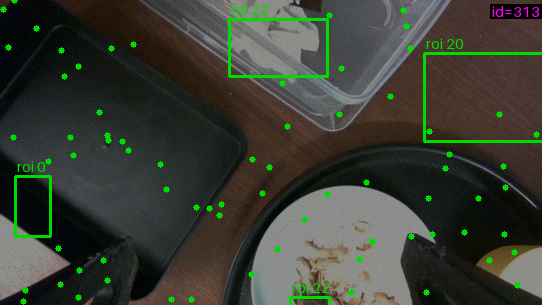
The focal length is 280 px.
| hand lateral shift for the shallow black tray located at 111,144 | 17.0 cm left |
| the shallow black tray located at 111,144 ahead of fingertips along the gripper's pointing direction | 19.3 cm |
